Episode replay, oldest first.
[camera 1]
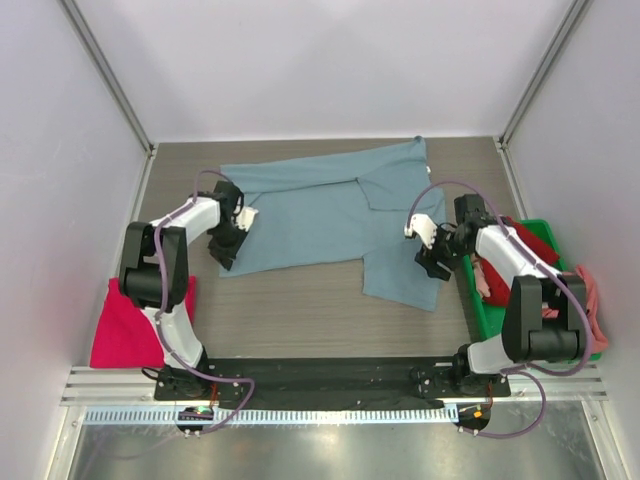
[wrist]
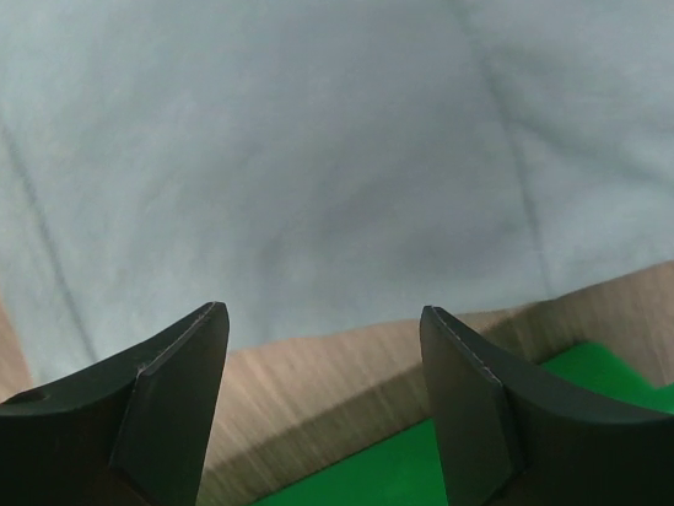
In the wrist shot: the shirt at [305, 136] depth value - 16.8 cm
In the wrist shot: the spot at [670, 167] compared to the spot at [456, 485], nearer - the spot at [456, 485]
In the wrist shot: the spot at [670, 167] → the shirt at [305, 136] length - 13.8 cm
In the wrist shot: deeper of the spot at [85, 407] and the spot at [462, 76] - the spot at [462, 76]
